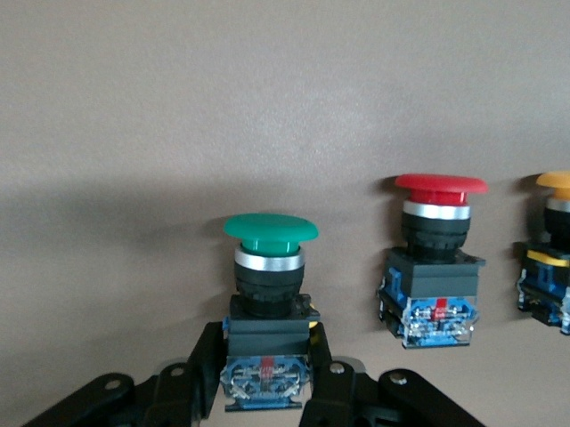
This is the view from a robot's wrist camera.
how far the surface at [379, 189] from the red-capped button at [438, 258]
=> roughly 4.1 cm
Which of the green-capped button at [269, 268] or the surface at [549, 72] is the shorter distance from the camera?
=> the green-capped button at [269, 268]
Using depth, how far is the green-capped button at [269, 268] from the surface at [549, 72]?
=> roughly 17.3 cm
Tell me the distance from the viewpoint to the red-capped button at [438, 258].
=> roughly 15.1 cm
